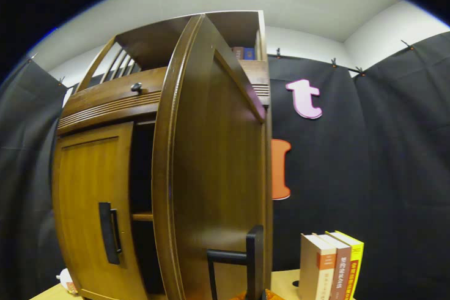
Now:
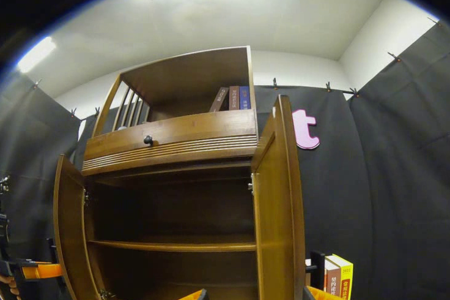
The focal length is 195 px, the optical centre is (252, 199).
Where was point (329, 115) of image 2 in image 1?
[333, 89]
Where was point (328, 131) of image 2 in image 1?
[331, 104]
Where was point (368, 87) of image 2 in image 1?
[375, 68]
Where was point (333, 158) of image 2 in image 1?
[335, 132]
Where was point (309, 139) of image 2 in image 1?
[311, 109]
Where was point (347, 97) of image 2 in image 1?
[352, 74]
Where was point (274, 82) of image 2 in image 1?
[277, 52]
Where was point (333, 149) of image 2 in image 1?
[336, 122]
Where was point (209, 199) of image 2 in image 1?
hidden
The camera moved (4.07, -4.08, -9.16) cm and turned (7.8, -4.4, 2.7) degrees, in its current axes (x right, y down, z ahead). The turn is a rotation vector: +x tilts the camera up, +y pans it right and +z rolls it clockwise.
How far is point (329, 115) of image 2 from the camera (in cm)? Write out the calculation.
Match in image 1: (333, 89)
Lens distortion: too large to triangulate
Depth by eye ≈ 112.3 cm
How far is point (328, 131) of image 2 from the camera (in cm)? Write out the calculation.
Match in image 1: (331, 104)
Lens distortion: too large to triangulate
Depth by eye ≈ 110.1 cm
